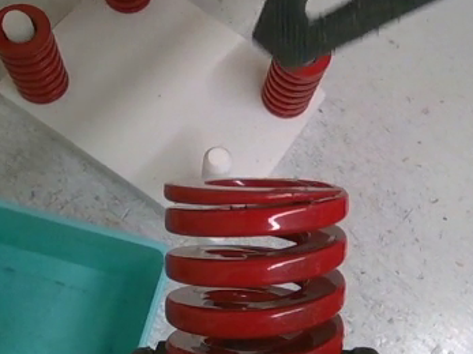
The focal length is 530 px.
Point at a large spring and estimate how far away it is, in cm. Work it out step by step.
Pixel: (252, 311)
Endpoints: (166, 345), (341, 345)
Apparent span = 341 - 166 = 175 px
True span ≈ 2.9 cm
Depth = focal length * true span / apparent span = 530 * 2.9 / 175 = 8.8 cm
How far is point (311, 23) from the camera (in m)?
0.15
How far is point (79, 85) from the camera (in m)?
0.32
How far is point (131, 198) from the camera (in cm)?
31.2
